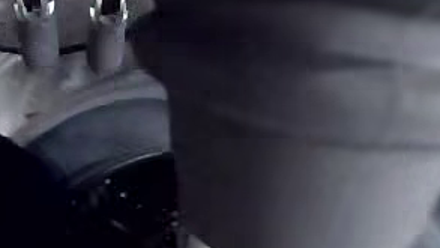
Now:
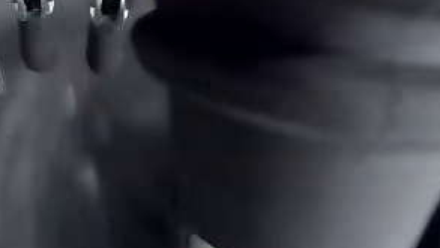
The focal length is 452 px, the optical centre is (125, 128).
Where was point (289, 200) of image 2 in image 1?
on the gripper
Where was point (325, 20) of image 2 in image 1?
on the gripper
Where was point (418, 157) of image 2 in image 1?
on the gripper
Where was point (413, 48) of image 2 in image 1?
on the gripper
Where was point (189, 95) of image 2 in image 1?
on the gripper
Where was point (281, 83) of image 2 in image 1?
on the gripper
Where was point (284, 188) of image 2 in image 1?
on the gripper
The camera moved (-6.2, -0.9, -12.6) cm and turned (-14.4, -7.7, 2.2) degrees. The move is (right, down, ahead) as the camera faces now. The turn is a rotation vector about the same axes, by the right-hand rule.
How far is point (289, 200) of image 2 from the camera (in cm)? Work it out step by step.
Same point in image 1: it moves with the camera, so can't triangulate
Estimated depth ≈ 6.1 cm
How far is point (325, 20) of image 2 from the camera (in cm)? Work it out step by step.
Same point in image 1: it moves with the camera, so can't triangulate
Estimated depth ≈ 5.2 cm
